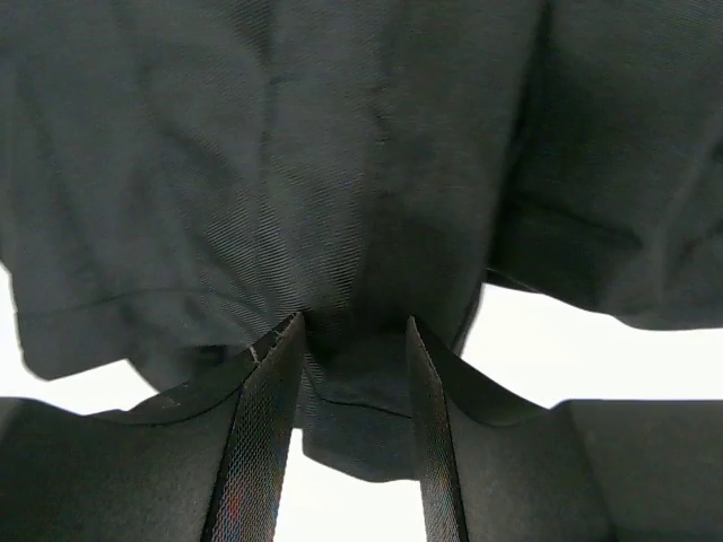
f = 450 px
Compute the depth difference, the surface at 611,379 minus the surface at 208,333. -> Close to 35 millimetres.
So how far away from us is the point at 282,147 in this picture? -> Approximately 132 millimetres.
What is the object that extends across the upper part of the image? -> It is a piece of dark, wrinkled fabric with visible seams or hems.
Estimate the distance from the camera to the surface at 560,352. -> 227 millimetres or so.
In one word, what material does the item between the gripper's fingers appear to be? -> Fabric
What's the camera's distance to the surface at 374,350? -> It's about 150 millimetres away.
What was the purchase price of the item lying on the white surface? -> The photo cannot show its price.
